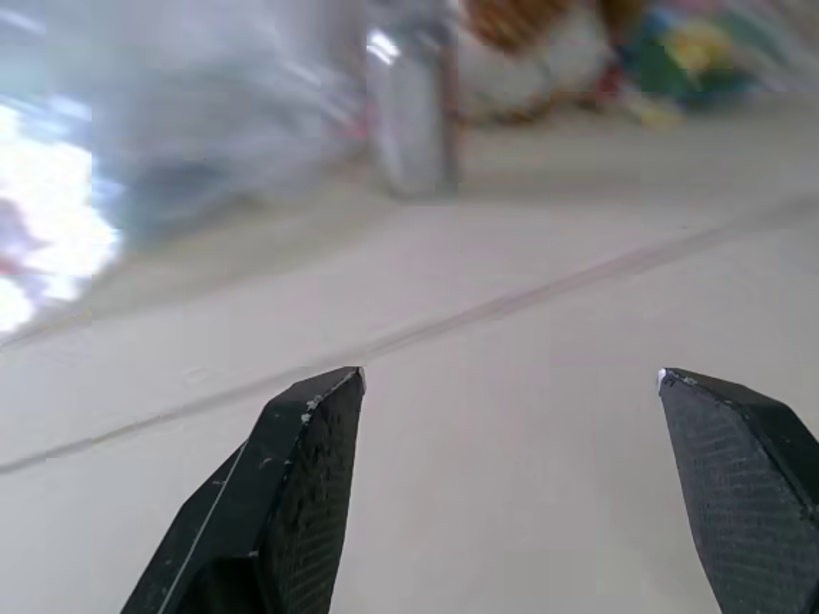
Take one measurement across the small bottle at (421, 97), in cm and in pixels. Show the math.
Real size ≈ 4.3 cm
Opposite edges: (373, 100), (450, 96)
Apparent size = sqrt((450 - 373)^2 + (100 - 96)^2) = 77 px
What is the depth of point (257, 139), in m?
0.308
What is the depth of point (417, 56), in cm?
28.9
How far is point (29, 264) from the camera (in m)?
0.281
